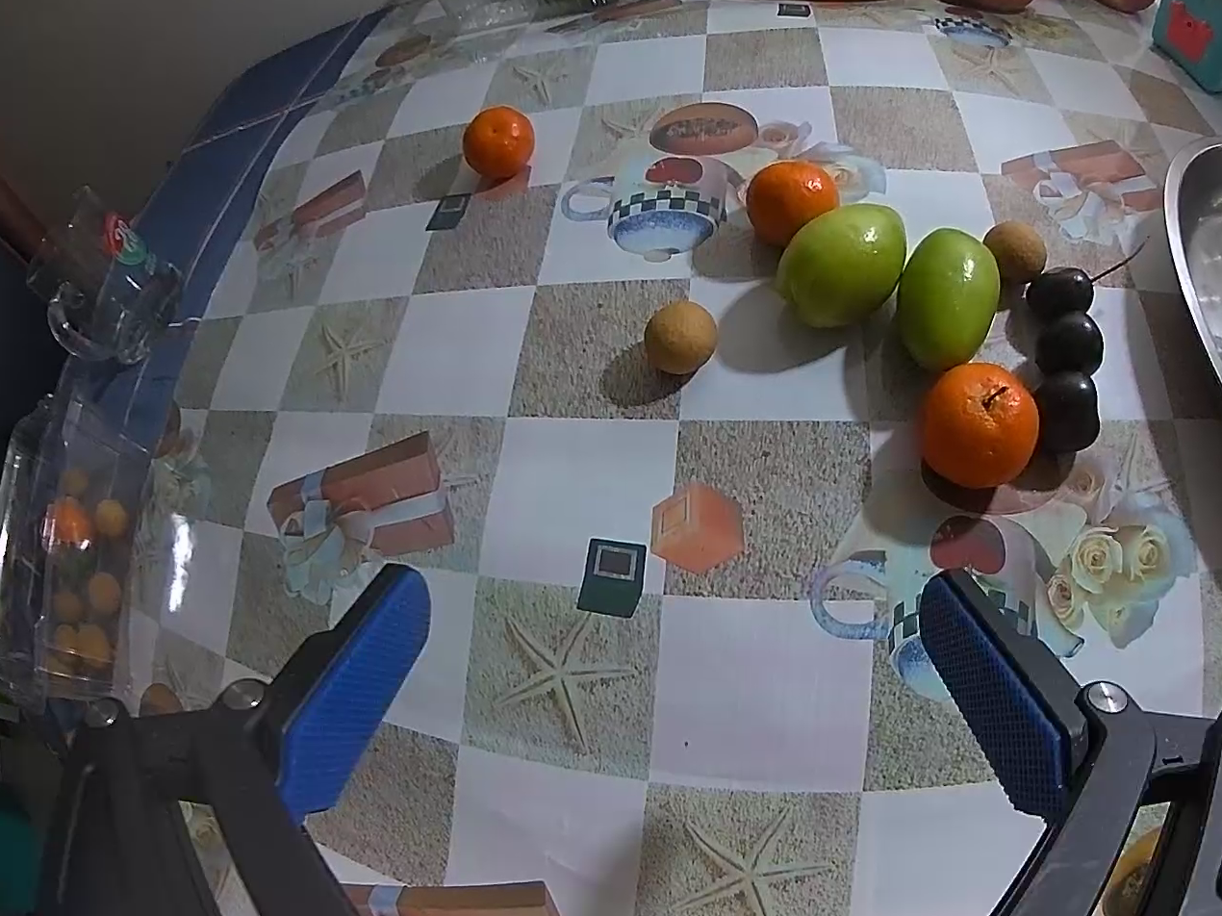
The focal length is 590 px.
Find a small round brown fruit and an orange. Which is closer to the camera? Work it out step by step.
Small round brown fruit: at (683, 332), depth ≈ 19.8 cm
Orange: at (982, 415), depth ≈ 15.7 cm
Compare the depths: 15.7 < 19.8
Closer to the camera: orange
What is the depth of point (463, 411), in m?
0.225
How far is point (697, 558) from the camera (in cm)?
18.4
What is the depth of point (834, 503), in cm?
18.6
